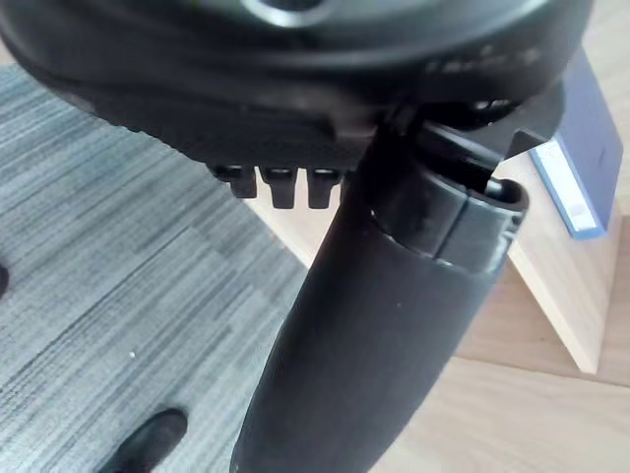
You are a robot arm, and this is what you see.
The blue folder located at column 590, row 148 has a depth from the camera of 39 cm.
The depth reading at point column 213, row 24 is 3 cm.
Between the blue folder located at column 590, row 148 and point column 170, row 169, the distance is 68 cm.
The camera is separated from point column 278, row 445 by 7 cm.
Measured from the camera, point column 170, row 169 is 58 cm away.
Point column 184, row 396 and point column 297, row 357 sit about 60 cm from each other.
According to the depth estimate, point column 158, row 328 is 53 cm from the camera.
